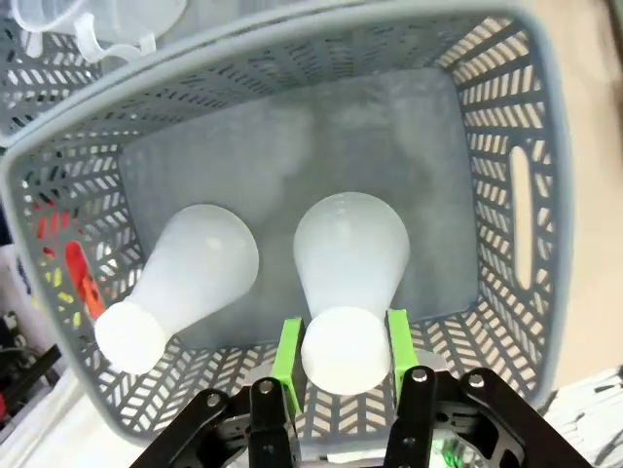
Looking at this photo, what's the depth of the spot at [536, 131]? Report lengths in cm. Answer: 13.8
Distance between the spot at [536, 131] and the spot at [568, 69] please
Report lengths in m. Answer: 0.158
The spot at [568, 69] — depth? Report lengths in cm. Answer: 21.4
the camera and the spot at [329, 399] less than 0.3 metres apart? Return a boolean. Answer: True
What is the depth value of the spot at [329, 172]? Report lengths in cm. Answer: 25.7
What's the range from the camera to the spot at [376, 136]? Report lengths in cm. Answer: 24.5
